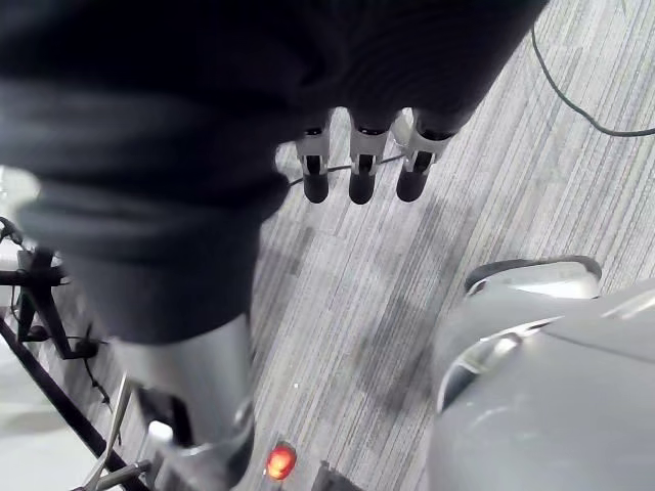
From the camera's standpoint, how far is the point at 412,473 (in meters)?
0.566

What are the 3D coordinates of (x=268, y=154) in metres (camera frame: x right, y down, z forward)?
(-0.011, -0.021, 0.065)

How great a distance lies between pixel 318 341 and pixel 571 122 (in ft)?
1.978

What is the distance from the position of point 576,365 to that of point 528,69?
0.587m

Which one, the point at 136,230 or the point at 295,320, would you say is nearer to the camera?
the point at 136,230

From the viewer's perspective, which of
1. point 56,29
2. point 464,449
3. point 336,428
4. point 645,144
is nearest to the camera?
point 56,29

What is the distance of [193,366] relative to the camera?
67mm

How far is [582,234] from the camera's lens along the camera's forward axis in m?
0.484

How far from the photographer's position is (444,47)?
0.206ft

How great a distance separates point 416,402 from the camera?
1.882 ft

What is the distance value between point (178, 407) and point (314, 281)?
60.8 centimetres

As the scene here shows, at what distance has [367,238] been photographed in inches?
24.81

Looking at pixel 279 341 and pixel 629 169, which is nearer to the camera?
pixel 629 169

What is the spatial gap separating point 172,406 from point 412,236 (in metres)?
0.566

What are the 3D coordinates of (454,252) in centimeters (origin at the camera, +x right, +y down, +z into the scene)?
(24.5, -0.8, 55.7)

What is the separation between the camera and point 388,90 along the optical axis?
77mm

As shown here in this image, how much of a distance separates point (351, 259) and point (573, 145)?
42.0 cm

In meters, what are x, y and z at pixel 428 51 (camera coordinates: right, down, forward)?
(0.022, -0.042, 0.063)

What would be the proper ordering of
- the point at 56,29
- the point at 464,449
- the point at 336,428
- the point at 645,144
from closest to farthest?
the point at 56,29 → the point at 464,449 → the point at 645,144 → the point at 336,428

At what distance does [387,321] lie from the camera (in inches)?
23.74

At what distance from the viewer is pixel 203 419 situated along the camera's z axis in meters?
0.077

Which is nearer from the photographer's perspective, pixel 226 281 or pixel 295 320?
pixel 226 281

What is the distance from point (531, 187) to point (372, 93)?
564 millimetres
